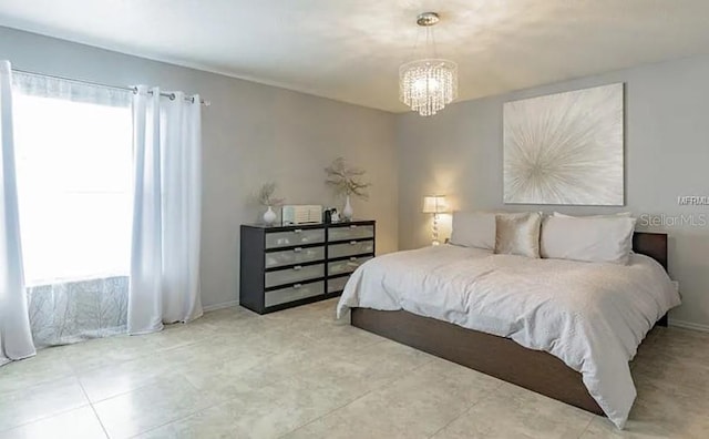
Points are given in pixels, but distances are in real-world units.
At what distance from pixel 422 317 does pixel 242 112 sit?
9.22ft

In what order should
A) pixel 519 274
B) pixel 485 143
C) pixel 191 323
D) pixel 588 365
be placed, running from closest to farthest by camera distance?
pixel 588 365, pixel 519 274, pixel 191 323, pixel 485 143

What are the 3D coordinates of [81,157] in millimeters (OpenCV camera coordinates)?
(-2210, -498, 3250)

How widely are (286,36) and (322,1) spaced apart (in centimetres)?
65

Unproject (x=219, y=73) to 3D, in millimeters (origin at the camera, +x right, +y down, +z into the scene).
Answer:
(-1364, -1477, 4070)

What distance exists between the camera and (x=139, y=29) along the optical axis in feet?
9.86

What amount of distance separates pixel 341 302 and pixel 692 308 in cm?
316

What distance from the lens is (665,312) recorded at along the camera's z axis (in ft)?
10.3

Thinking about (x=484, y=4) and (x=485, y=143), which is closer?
(x=484, y=4)

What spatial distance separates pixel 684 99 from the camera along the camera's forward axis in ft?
11.7

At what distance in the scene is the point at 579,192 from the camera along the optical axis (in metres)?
4.14

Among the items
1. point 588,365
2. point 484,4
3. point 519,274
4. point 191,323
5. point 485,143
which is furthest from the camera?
point 485,143

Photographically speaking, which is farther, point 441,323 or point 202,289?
point 202,289

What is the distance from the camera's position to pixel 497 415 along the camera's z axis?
2.19m

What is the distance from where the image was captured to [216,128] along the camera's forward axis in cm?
408

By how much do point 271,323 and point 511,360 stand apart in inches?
84.1

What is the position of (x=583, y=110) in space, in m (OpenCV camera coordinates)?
(2.33, -1.11, 4.09)

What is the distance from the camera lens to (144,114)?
136 inches

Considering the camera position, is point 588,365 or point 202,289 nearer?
point 588,365

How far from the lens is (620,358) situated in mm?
2180

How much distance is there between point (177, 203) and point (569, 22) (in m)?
3.49

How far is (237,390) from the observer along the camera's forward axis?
8.05 ft

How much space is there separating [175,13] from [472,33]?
83.2 inches
